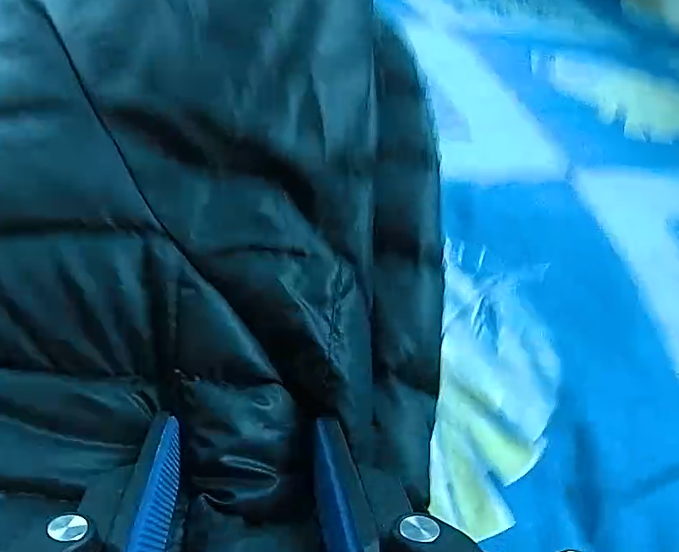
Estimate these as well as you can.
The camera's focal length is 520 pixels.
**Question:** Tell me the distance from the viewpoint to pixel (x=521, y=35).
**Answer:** 41.8 centimeters

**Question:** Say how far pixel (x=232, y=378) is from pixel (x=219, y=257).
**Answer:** 2.9 centimeters

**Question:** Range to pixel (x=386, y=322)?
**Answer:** 13.3 centimeters

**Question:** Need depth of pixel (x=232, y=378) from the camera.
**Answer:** 11.3 centimeters

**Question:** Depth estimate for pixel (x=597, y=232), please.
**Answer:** 24.0 centimeters

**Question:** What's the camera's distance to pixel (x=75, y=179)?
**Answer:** 12.4 centimeters

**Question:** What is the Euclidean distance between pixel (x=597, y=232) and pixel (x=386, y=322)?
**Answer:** 16.3 centimeters

